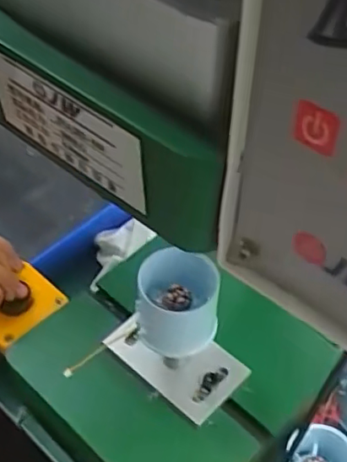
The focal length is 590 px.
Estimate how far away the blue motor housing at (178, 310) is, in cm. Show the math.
Opposite edges: (176, 247), (176, 359)
Physical size: about 7.3 cm
Size in pixels = 359 - 247 = 112 px
Distance = focal length * physical size / size in pixels = 590 * 7.3 / 112 = 38.5 cm
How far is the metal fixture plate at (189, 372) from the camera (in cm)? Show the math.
Opposite edges: (130, 318), (226, 400)
Physical size: about 9.5 cm
Size in pixels = sqrt((226 - 130)^2 + (400 - 318)^2) = 126 px
Distance = focal length * physical size / size in pixels = 590 * 9.5 / 126 = 44.5 cm
